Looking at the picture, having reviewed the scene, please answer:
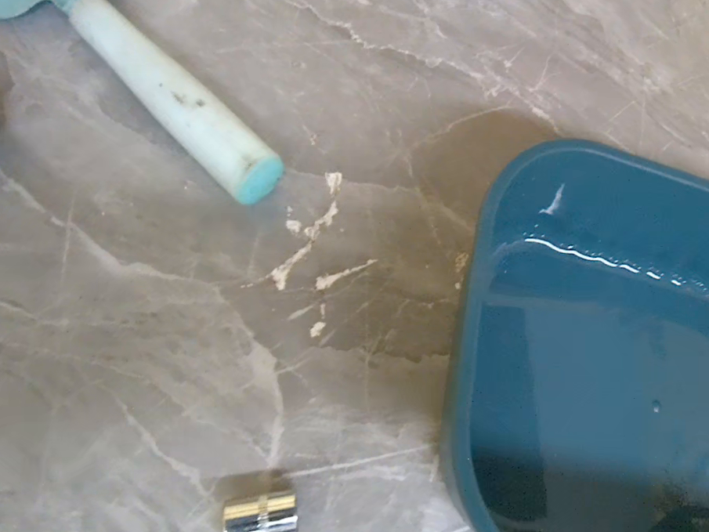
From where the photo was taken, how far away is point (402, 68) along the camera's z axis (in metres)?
0.29

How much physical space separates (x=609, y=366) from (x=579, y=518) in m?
0.07

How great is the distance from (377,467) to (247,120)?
15.9cm

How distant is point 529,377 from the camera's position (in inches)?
9.13

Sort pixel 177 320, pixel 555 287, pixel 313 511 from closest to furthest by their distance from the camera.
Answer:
pixel 313 511
pixel 177 320
pixel 555 287

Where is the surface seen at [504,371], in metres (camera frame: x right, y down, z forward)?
(0.070, 0.046, 0.231)

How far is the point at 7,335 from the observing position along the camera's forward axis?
222mm

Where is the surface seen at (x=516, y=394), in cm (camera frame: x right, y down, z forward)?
(7.5, 5.5, 22.8)

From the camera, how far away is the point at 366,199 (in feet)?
0.85

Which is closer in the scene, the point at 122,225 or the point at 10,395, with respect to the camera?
the point at 10,395

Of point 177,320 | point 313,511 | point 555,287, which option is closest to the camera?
point 313,511

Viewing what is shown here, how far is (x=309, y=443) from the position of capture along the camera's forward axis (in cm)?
21.7

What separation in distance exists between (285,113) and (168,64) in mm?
50

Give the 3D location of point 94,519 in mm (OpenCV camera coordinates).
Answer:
(-87, 84, 202)

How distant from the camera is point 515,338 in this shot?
0.24m

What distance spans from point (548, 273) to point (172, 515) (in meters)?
0.19

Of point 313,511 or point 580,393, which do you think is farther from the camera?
point 580,393

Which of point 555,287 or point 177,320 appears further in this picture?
point 555,287

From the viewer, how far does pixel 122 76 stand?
25.3 centimetres

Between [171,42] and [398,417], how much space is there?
7.51 inches

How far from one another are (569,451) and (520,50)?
0.22m

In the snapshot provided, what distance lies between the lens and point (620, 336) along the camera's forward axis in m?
0.24

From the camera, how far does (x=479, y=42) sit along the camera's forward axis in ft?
0.99
